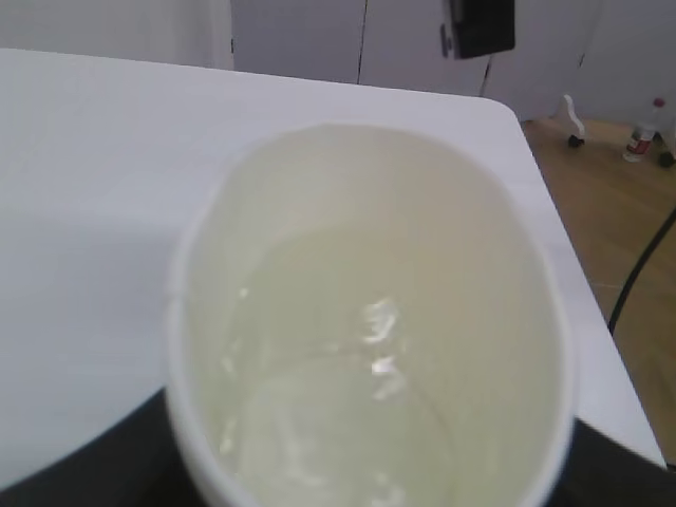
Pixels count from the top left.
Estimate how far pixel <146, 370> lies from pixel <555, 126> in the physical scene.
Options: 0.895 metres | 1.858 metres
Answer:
1.858 metres
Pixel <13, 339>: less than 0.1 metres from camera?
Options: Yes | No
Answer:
No
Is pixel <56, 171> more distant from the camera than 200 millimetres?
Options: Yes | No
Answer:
Yes
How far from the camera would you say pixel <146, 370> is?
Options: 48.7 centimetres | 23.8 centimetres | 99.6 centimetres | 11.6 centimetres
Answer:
23.8 centimetres
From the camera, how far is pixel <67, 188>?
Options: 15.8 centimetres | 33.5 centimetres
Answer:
33.5 centimetres
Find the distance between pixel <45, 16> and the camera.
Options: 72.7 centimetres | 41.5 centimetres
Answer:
72.7 centimetres
